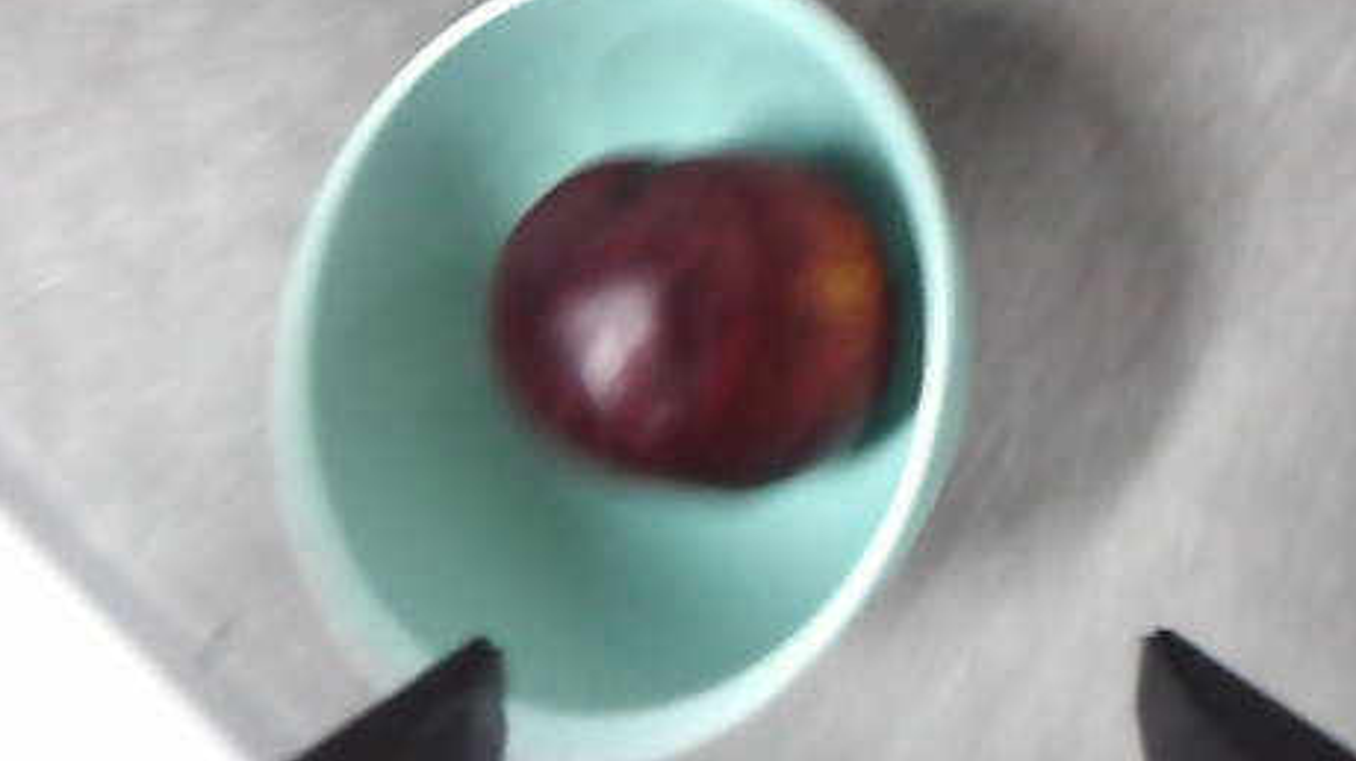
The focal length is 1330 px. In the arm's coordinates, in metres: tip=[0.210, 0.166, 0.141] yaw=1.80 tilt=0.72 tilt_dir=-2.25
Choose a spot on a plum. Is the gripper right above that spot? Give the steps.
Plum: pixel (691, 311)
Where the gripper would land: (1133, 645)
Error right in the picture: about -0.047 m
Error up in the picture: about 0.049 m
Picture right, in the arm's axes = (cos(yaw), sin(yaw)) = (cos(1.80), sin(1.80)) = (-0.227, 0.974)
Picture up, in the arm's axes = (-sin(yaw), cos(yaw)) = (-0.974, -0.227)
Move = error right * picture right + error up * picture up = -0.047 * (-0.227, 0.974) + 0.049 * (-0.974, -0.227) = (-0.037, -0.057) m
Goal = tip + move = (0.210, 0.166) + (-0.037, -0.057) = (0.173, 0.109) m
Length of the move = sqrt((-0.037)^2 + (-0.057)^2) = 0.068 m
Lined up (within 0.02 m)? 0.068 >= 0.02, so no
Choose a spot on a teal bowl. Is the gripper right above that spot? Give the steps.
Teal bowl: pixel (652, 606)
Where the gripper would land: (1133, 645)
Error right in the picture: about -0.074 m
Error up in the picture: about 0.006 m
Picture right, in the arm's axes = (cos(yaw), sin(yaw)) = (cos(1.80), sin(1.80)) = (-0.227, 0.974)
Picture up, in the arm's axes = (-sin(yaw), cos(yaw)) = (-0.974, -0.227)
Move = error right * picture right + error up * picture up = -0.074 * (-0.227, 0.974) + 0.006 * (-0.974, -0.227) = (0.011, -0.073) m
Goal = tip + move = (0.210, 0.166) + (0.011, -0.073) = (0.221, 0.093) m
Length of the move = sqrt(0.011^2 + (-0.073)^2) = 0.074 m
Lined up (within 0.02 m)? 0.074 >= 0.02, so no
